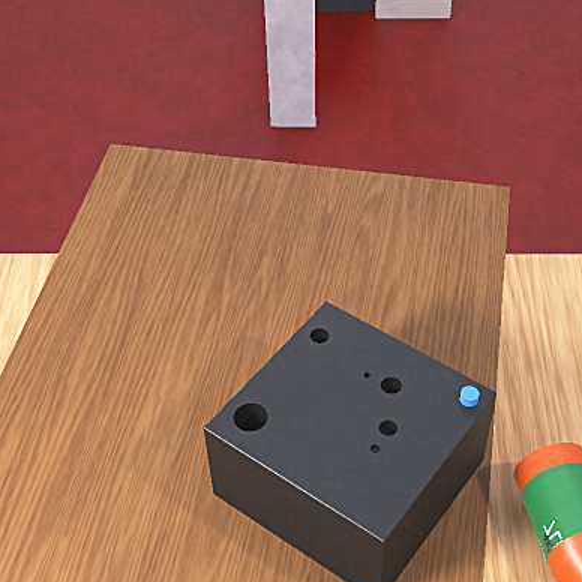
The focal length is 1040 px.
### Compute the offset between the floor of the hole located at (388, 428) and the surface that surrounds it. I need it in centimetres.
0.7 cm.

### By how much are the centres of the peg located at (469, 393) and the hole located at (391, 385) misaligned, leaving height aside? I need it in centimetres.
4.8 cm.

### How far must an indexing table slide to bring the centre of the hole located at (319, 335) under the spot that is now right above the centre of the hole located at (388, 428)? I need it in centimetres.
8.3 cm.

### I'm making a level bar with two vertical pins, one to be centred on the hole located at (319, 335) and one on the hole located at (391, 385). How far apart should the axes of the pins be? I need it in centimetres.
6.0 cm.

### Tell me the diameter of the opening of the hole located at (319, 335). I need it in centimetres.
1.2 cm.

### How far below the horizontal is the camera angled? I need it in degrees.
48 deg.

